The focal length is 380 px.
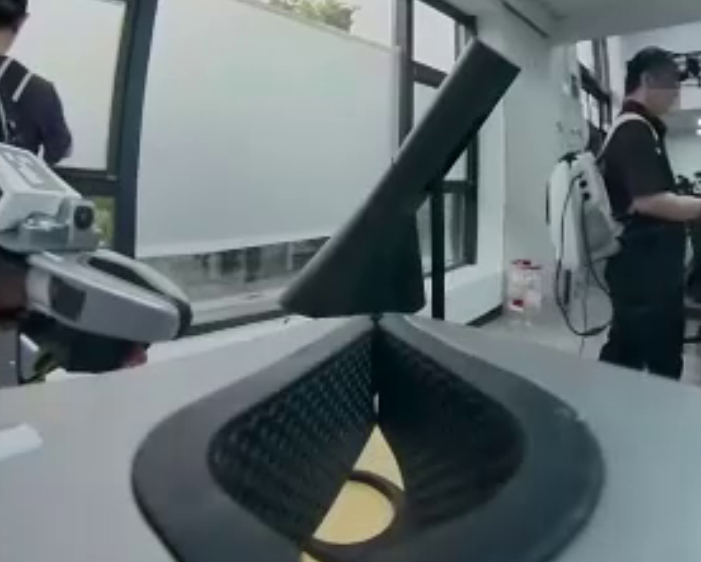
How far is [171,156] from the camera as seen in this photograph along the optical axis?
1.566 meters

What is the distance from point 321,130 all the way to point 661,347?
1914 mm

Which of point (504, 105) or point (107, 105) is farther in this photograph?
point (504, 105)

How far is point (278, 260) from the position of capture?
6.874 feet

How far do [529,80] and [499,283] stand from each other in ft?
6.226

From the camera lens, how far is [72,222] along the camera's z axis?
0.257 metres

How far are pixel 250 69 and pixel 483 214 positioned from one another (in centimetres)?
216.1

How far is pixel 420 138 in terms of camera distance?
28.1 centimetres

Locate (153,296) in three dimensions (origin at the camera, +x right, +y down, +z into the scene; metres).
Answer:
(-0.127, 0.016, 0.249)

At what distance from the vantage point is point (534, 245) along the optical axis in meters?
2.778

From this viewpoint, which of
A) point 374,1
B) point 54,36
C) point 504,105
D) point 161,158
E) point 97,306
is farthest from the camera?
point 504,105

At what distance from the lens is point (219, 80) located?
5.223ft

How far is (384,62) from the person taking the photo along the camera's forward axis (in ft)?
7.282

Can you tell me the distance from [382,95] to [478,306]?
1.673 meters

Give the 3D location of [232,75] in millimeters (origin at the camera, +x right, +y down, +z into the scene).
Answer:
(-596, -947, 1625)

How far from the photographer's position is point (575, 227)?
1.254 m

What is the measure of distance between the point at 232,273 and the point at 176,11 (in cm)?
128.3

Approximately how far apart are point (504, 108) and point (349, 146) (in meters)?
1.460

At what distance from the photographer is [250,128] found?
1766mm

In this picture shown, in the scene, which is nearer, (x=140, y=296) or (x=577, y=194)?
(x=140, y=296)

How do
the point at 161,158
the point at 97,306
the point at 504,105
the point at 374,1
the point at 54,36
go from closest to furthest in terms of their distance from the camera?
the point at 97,306 → the point at 54,36 → the point at 161,158 → the point at 374,1 → the point at 504,105

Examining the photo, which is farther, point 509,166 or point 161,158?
point 509,166

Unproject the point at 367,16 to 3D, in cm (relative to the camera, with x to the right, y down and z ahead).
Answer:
(8.9, -165.6, 204.0)
